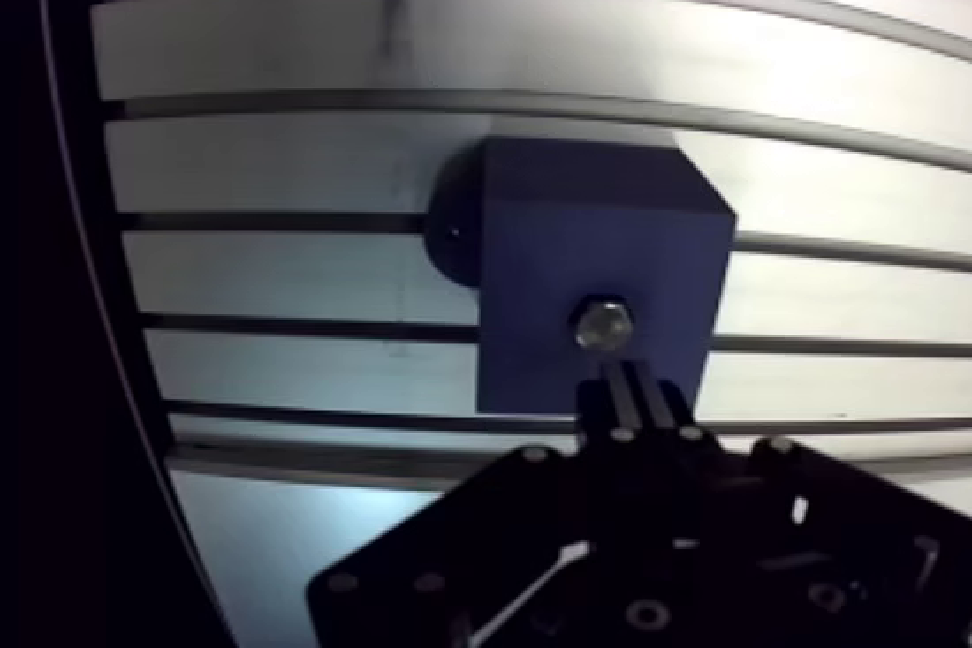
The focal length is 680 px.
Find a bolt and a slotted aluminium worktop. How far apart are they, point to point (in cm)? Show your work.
Bolt: pixel (603, 324), depth ≈ 20.3 cm
Slotted aluminium worktop: pixel (926, 177), depth ≈ 25.3 cm
Gap across the image ≈ 17.0 cm
Depth gap = 25.3 − 20.3 = 5.0 cm
Distance = √(gap across the image² + depth gap²) = √(17.0² + 5.0²) = 17.7 cm
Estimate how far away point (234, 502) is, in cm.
32.7
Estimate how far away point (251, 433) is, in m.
0.321
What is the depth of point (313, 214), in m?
0.268
